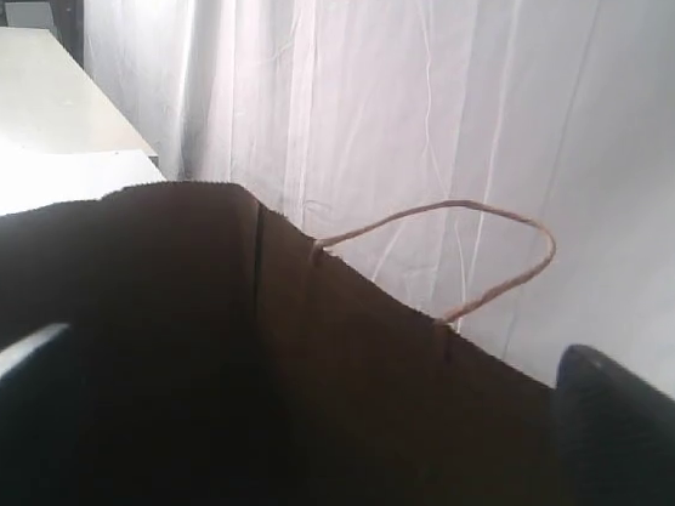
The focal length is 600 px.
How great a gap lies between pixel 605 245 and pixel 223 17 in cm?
73.9

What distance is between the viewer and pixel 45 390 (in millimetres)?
104

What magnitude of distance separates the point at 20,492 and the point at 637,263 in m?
0.400

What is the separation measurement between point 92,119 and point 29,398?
1321 millimetres

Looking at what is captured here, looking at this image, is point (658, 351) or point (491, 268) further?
point (491, 268)

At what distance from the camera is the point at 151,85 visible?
1385 mm

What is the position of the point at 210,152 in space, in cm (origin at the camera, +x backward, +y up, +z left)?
(-107.8, 18.4, 23.1)

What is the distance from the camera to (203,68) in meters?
1.058

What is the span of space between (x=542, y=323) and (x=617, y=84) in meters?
0.192

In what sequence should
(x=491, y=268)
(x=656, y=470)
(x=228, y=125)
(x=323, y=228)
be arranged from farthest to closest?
(x=228, y=125) > (x=323, y=228) > (x=491, y=268) > (x=656, y=470)

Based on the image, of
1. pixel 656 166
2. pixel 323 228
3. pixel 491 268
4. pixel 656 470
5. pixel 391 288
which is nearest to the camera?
pixel 656 470

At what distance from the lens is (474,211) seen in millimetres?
530

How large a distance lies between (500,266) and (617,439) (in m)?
0.423

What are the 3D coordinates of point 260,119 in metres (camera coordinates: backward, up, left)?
(-0.874, 0.198, 0.114)

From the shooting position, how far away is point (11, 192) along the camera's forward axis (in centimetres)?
88.6

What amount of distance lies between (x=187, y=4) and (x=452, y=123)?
2.515ft

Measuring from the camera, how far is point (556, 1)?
43.0cm

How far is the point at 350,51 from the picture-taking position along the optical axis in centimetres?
65.7

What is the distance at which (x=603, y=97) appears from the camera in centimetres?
41.0

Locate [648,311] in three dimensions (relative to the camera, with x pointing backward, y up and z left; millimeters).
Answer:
(-407, -38, -206)

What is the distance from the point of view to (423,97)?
56.5 cm

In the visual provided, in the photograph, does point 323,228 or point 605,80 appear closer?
point 605,80

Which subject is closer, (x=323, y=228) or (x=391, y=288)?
(x=391, y=288)
